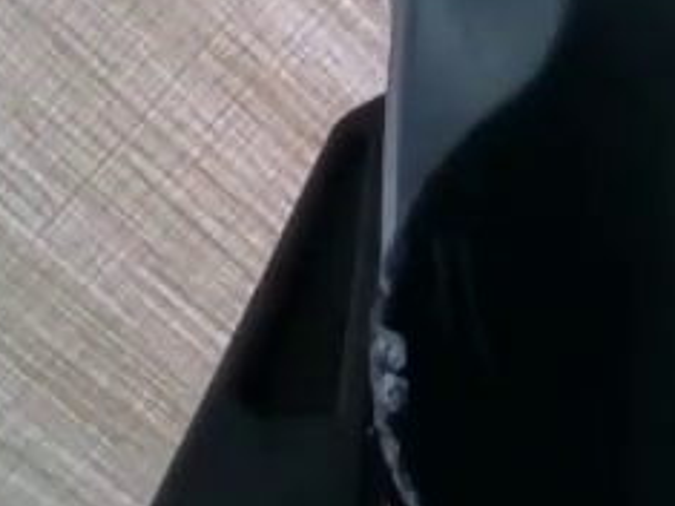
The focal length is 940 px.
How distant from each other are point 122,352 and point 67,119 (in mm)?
48

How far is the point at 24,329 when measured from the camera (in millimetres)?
200

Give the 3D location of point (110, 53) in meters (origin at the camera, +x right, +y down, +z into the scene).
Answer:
(-0.043, -0.039, 0.187)

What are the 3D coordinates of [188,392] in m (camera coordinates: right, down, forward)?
(-0.030, 0.028, 0.201)

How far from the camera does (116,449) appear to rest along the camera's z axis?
0.671 ft

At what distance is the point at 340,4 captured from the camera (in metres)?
0.183

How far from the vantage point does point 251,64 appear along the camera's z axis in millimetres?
186

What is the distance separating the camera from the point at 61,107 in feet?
0.623

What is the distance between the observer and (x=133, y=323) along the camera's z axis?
199mm

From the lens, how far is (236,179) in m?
0.191

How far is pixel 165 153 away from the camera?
0.191 m

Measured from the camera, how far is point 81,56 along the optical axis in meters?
0.187

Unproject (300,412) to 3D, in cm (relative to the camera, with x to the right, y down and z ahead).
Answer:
(-0.3, 1.4, 8.4)

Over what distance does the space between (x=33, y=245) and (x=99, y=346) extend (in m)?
0.024

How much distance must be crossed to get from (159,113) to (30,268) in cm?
4.1

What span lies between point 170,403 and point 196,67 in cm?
6.9
